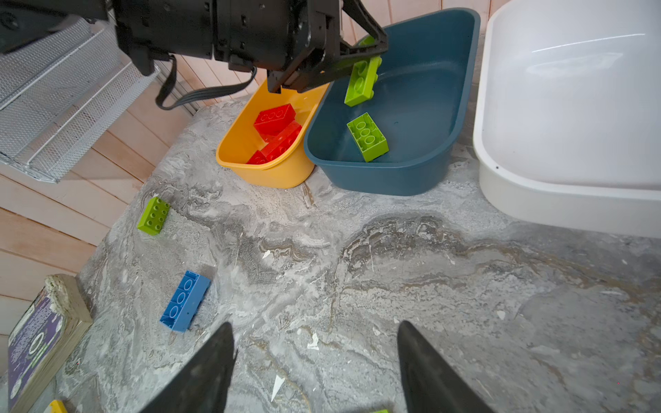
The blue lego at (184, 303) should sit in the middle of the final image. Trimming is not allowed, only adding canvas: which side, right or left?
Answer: Left.
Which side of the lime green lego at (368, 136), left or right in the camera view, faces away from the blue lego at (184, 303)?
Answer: Right.
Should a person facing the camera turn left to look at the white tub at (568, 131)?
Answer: Yes.
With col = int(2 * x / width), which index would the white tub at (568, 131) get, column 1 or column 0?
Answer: Column 1.
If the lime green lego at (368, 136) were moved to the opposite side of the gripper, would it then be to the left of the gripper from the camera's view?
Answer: Yes.
